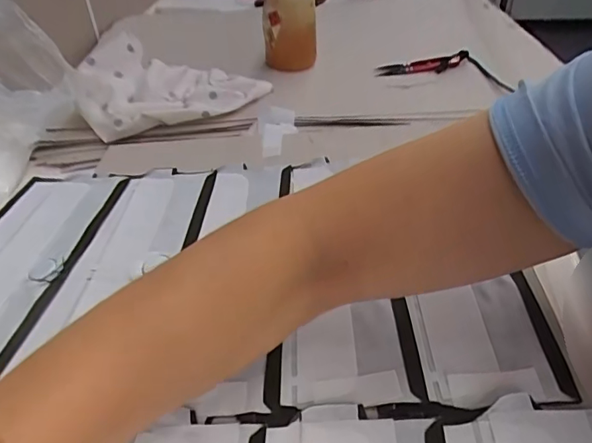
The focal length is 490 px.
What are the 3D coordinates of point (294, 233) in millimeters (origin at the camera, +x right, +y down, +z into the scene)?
(-1, 6, 255)

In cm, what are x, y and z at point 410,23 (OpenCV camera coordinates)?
(22.0, -38.0, 93.8)

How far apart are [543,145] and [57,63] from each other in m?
0.468

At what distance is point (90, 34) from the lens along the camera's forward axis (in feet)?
2.594

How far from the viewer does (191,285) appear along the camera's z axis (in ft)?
0.806

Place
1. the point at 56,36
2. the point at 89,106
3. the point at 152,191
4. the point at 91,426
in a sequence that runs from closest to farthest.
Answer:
the point at 91,426
the point at 152,191
the point at 89,106
the point at 56,36

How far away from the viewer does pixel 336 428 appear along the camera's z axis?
0.265 meters

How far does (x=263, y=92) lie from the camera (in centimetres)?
57.9

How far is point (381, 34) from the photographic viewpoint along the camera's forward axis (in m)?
0.864

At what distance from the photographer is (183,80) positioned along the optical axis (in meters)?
0.597

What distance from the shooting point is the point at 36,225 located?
408 millimetres

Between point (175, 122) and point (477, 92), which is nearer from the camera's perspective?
point (175, 122)

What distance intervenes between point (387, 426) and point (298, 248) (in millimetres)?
107

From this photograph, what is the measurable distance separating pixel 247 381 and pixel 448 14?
0.945 metres

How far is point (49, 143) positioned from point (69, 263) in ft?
0.758

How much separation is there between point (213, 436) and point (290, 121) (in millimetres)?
354

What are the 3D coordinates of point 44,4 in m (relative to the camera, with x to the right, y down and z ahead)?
(-0.405, -0.349, 0.788)

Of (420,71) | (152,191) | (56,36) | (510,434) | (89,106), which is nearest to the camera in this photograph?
(510,434)

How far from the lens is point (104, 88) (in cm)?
56.2

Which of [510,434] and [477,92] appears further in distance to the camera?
[477,92]

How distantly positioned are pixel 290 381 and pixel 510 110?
191 millimetres

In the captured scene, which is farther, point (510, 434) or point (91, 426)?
point (510, 434)

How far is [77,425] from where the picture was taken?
210 millimetres
